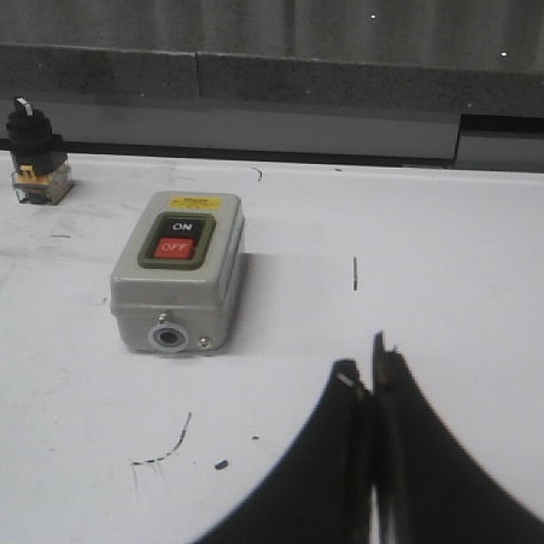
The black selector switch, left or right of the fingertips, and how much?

Left 9.4 inches.

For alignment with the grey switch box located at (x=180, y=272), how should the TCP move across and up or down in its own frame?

Left 3.8 inches, then down 2.1 inches.

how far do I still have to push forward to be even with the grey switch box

7.2 inches.

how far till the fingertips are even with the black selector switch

12.8 inches.

